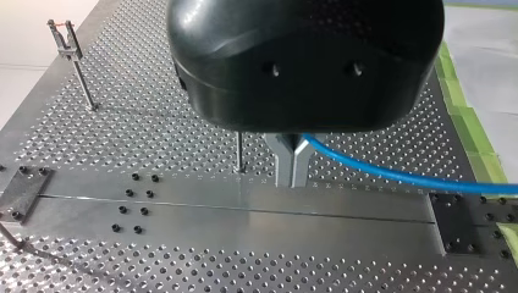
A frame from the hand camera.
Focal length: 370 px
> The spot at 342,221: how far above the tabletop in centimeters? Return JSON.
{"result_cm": 0.0}
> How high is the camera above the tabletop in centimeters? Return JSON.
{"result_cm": 45.8}
